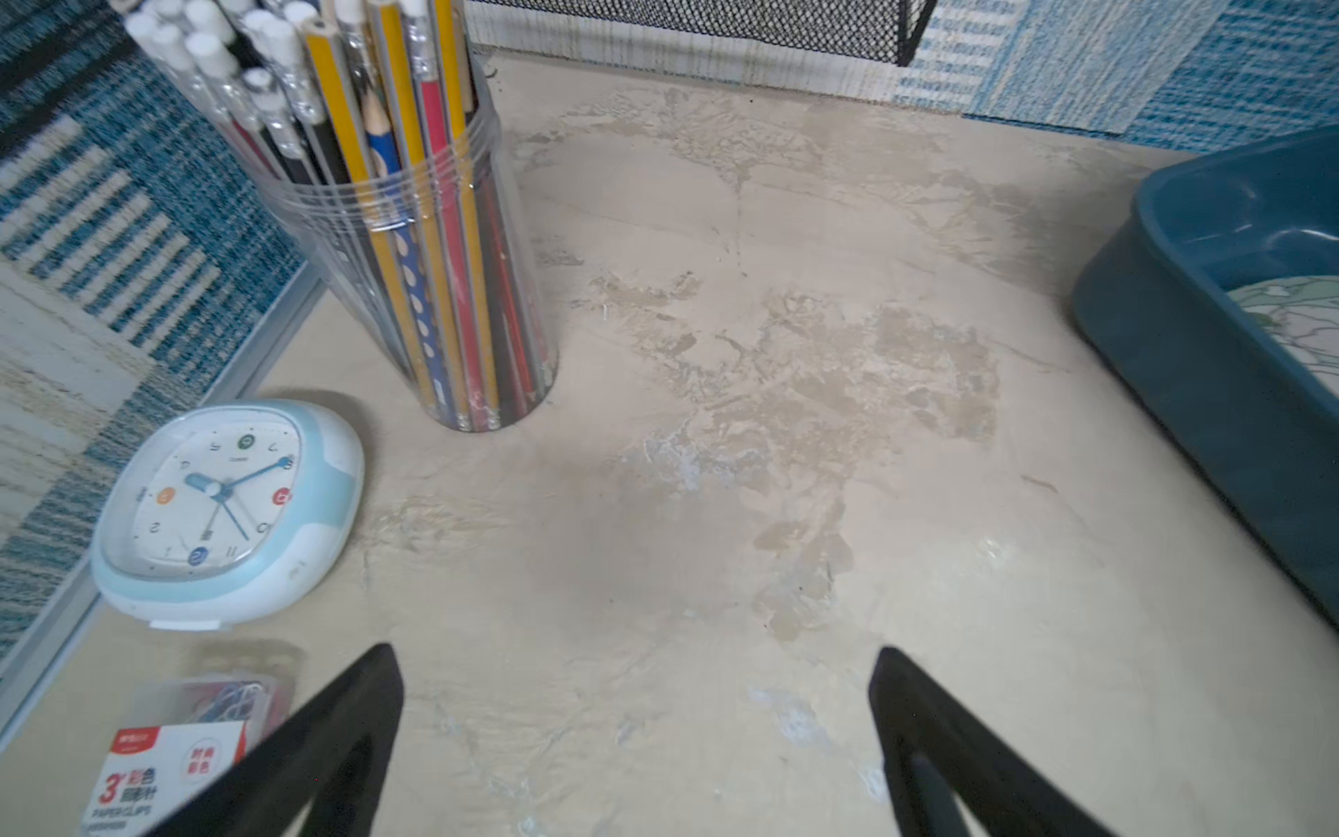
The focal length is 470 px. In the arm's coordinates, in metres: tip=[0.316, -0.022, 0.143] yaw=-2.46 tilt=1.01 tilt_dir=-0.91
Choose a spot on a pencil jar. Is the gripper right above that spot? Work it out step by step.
Pencil jar: pixel (435, 288)
Going straight down, the gripper lands at: (642, 691)
Offset right in the picture: about -0.073 m
Offset up in the picture: about 0.111 m
Picture right, in the arm's axes = (cos(yaw), sin(yaw)) = (cos(-2.46), sin(-2.46)) = (-0.777, -0.630)
Picture up, in the arm's axes = (-sin(yaw), cos(yaw)) = (0.630, -0.777)
Move = offset right * picture right + offset up * picture up = -0.073 * (-0.777, -0.630) + 0.111 * (0.630, -0.777) = (0.127, -0.040) m
New position = tip + move = (0.316, -0.022) + (0.127, -0.040) = (0.443, -0.062) m
Distance to move = sqrt(0.127^2 + (-0.040)^2) = 0.133 m
Lined up (within 0.02 m)? 0.133 >= 0.02, so no
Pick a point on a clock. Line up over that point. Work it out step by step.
Clock: pixel (224, 507)
Going straight down, the gripper lands at: (642, 691)
Offset right in the picture: about -0.178 m
Offset up in the picture: about 0.063 m
Picture right, in the arm's axes = (cos(yaw), sin(yaw)) = (cos(-2.46), sin(-2.46)) = (-0.777, -0.630)
Picture up, in the arm's axes = (-sin(yaw), cos(yaw)) = (0.630, -0.777)
Move = offset right * picture right + offset up * picture up = -0.178 * (-0.777, -0.630) + 0.063 * (0.630, -0.777) = (0.178, 0.063) m
New position = tip + move = (0.316, -0.022) + (0.178, 0.063) = (0.494, 0.041) m
Distance to move = sqrt(0.178^2 + 0.063^2) = 0.189 m
Lined up already (within 0.02 m)? 0.189 >= 0.02, so no
